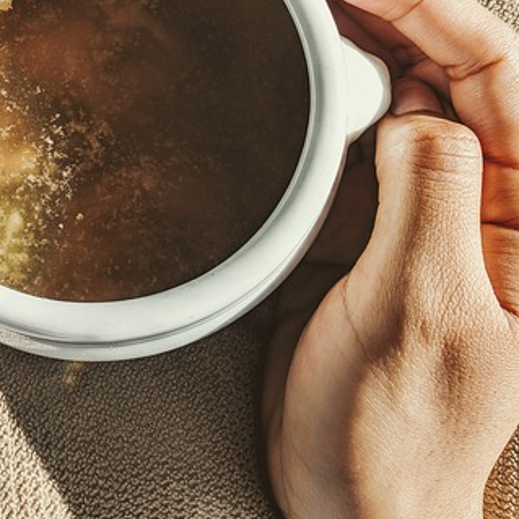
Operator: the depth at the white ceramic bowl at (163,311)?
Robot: about 0.329 meters
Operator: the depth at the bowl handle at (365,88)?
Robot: about 0.358 meters
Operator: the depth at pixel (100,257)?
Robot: about 0.341 meters
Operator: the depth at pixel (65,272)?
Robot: about 0.339 meters
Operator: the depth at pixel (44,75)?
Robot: about 0.355 meters
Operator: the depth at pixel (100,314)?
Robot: about 0.328 meters
